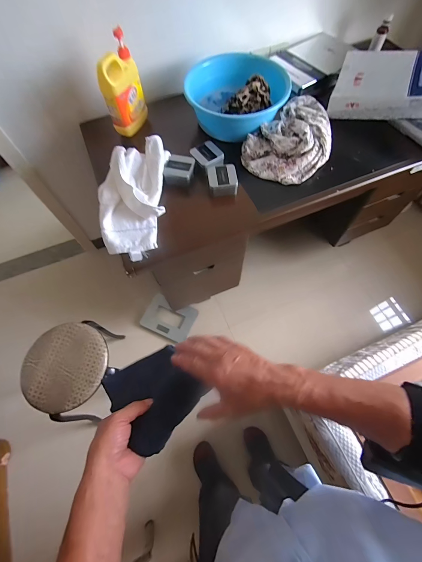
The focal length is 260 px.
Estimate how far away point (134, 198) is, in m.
0.744
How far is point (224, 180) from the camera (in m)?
0.786
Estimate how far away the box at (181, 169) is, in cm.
83.1
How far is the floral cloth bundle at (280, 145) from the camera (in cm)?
85.3
